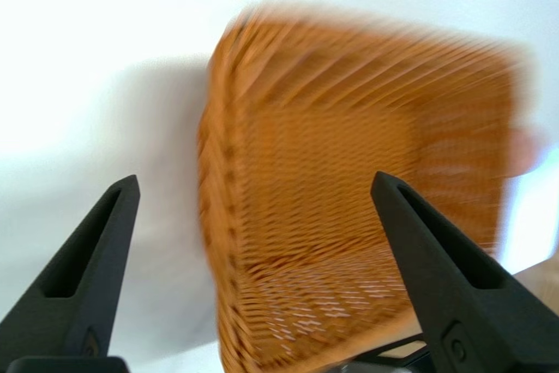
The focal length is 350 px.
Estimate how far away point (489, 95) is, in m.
0.30
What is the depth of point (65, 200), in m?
0.21
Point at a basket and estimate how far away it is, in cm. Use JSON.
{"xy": [346, 101], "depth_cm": 29.3}
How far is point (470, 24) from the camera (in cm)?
42.4
